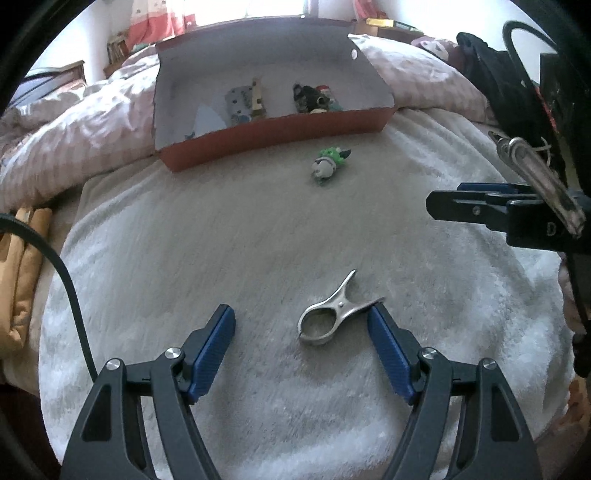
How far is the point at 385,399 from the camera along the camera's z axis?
0.09m

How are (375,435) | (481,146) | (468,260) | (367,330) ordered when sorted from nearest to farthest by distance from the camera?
(375,435) → (367,330) → (468,260) → (481,146)

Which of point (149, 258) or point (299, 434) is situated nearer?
point (299, 434)

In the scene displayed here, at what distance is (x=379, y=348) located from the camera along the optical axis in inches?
3.75

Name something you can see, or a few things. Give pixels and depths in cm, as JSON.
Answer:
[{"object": "silver metal clip", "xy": [334, 314], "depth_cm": 11.4}, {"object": "red cardboard box", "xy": [281, 137], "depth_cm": 22.4}]

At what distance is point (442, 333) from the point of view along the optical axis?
10.9cm

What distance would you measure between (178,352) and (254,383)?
47mm

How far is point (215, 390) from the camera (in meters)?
0.10

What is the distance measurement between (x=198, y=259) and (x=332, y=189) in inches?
4.74

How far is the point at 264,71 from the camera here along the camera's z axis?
25.8 cm

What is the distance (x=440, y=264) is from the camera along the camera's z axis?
139mm

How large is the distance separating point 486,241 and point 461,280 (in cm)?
6.2

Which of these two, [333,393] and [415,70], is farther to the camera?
[415,70]

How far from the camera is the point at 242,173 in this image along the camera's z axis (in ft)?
0.67

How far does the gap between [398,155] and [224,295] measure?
228mm

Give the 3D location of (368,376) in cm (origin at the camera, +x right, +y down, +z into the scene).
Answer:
(3.5, 6.7, 10.0)

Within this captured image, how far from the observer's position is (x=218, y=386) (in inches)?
3.85

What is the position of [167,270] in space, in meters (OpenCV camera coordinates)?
(-0.095, 0.016, 0.142)
